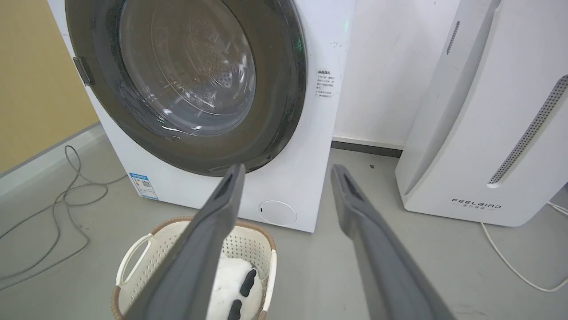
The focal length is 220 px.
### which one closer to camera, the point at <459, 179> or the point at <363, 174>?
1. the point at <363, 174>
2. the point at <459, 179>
2.

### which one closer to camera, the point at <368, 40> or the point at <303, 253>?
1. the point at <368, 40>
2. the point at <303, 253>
2.

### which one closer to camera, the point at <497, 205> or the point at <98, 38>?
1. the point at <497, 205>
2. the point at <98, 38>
2.

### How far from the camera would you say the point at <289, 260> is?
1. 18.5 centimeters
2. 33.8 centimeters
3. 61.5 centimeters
3.

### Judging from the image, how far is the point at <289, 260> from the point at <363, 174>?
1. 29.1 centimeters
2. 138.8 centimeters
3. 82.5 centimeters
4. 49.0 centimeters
4.

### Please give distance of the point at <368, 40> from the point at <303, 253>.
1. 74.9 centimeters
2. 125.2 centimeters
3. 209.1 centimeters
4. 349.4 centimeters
1.

